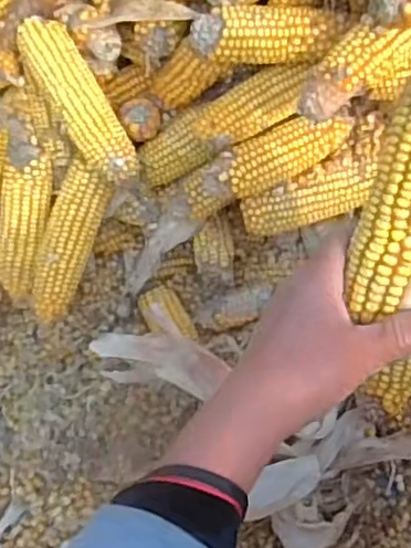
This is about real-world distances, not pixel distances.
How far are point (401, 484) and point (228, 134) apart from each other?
1.303 ft

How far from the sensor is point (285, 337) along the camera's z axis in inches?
13.73

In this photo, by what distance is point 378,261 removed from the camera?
1.182 ft

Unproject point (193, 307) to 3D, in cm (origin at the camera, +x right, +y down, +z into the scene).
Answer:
(-1.1, 3.7, 77.7)

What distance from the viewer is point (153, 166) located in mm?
696

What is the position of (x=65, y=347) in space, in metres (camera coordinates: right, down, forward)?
(-0.151, 0.079, 0.772)

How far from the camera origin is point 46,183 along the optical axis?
709 millimetres

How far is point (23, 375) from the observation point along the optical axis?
0.77 meters

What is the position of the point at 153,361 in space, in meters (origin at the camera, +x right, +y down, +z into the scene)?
(-0.048, 0.082, 0.660)

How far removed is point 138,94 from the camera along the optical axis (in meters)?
0.74

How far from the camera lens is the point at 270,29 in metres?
0.58

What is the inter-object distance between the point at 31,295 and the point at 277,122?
304 mm

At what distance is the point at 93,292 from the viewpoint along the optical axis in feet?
2.59

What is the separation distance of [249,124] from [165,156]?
10.2 centimetres

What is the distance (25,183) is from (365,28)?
359 millimetres

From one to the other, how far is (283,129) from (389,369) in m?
0.24

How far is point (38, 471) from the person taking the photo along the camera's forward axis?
0.71 m

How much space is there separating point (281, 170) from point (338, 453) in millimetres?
281
